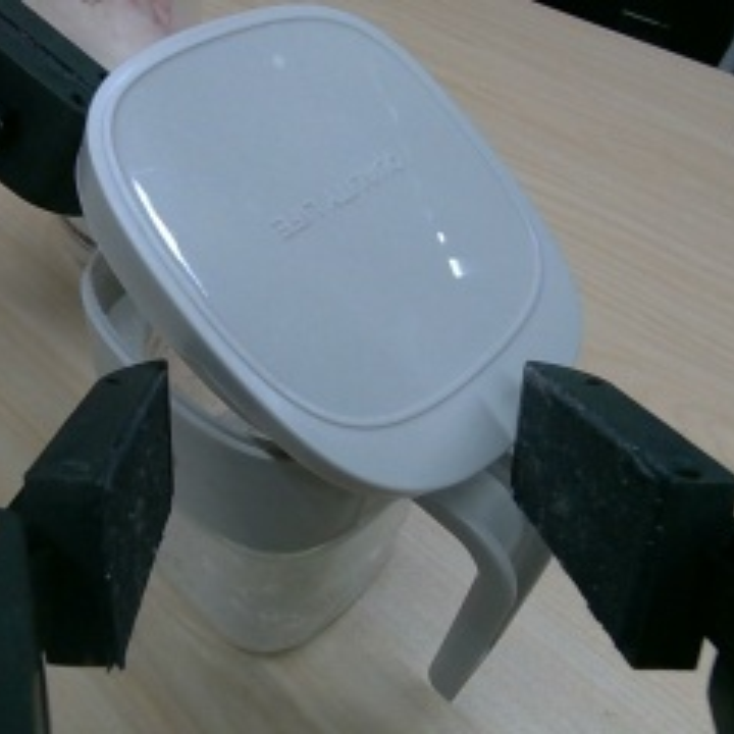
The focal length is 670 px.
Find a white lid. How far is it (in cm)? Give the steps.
Pixel: (325, 243)
Edges: (156, 43), (503, 447)
Size in pixels = √((503 − 156)² + (447 − 43)²) = 533 px
True size ≈ 9.1 cm
Distance = focal length × true size ÷ size in pixels = 670 × 9.1 ÷ 533 = 11.4 cm
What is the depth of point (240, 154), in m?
0.119
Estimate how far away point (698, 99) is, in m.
0.438
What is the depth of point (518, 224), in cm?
13.8
